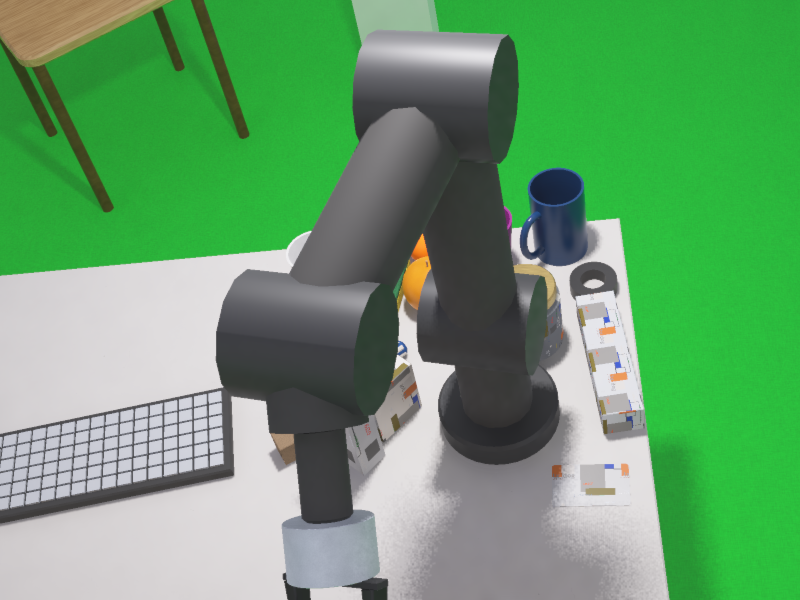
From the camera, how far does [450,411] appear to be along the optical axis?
4.413 ft

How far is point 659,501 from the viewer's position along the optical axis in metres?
2.002

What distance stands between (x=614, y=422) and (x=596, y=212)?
4.043 feet

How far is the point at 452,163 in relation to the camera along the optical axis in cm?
96.6

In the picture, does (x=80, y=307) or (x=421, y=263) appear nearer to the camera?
(x=421, y=263)

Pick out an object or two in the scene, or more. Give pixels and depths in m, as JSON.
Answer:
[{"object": "keyboard", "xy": [116, 454], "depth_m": 1.408}]

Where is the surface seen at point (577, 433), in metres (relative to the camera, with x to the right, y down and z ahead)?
(0.206, 0.155, 1.338)

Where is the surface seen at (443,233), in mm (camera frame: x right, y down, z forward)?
(41, -62, 1075)

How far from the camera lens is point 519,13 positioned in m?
3.011

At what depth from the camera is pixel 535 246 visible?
59.85 inches

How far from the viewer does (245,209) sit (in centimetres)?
268.2

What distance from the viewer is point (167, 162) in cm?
284.5

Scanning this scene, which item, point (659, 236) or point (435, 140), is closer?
point (435, 140)

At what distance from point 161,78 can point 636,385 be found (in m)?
2.102

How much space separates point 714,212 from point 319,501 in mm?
1711

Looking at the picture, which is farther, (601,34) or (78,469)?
(601,34)

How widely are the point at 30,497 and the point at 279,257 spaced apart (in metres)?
0.465

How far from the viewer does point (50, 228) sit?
9.032ft
